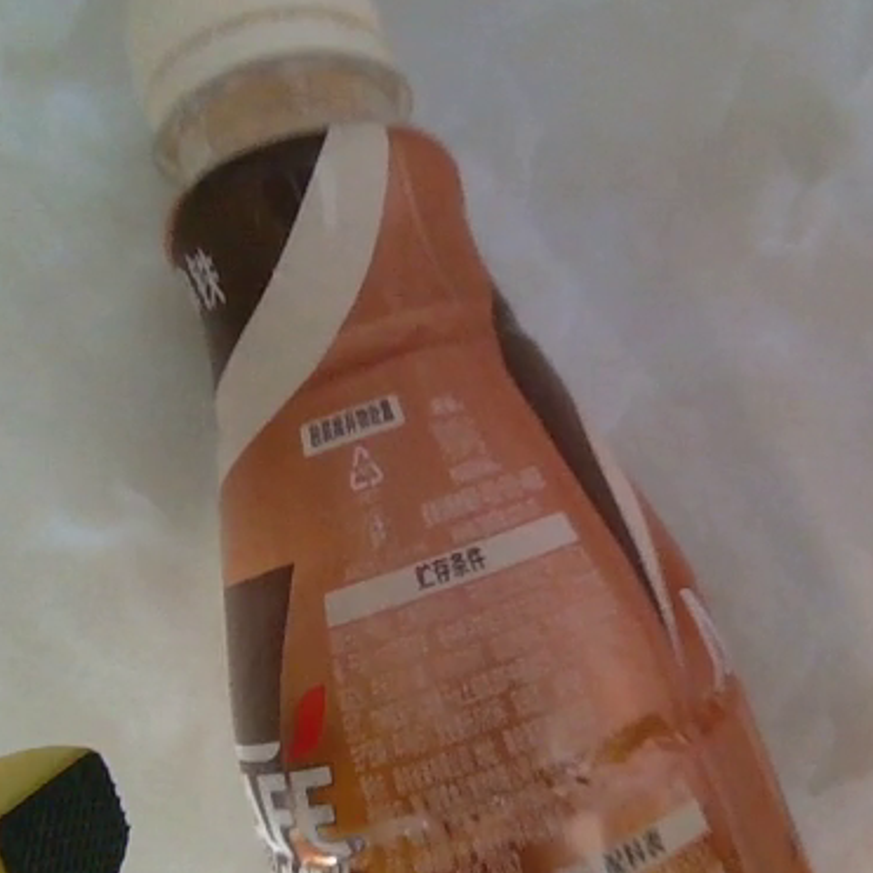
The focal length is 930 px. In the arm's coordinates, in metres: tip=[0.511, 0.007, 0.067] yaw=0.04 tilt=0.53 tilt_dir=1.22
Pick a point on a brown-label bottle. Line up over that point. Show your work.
Brown-label bottle: at (488, 669)
Spot straight below the gripper: (573, 802)
Gap right in the picture ≈ -0.009 m
Gap up in the picture ≈ 0.014 m
Picture right, in the arm's axes = (cos(yaw), sin(yaw)) = (cos(0.04), sin(0.04)) = (0.999, 0.040)
Picture up, in the arm's axes = (-sin(yaw), cos(yaw)) = (-0.040, 0.999)
Move = gap right × picture right + gap up × picture up = -0.009 × (0.999, 0.040) + 0.014 × (-0.040, 0.999) = (-0.010, 0.014) m
Goal = tip + move = (0.511, 0.007) + (-0.010, 0.014) = (0.501, 0.021) m
Distance to move = √((-0.010)² + 0.014²) = 0.017 m
Lined up to begin with (within 0.02 m)? 0.017 < 0.02, so yes
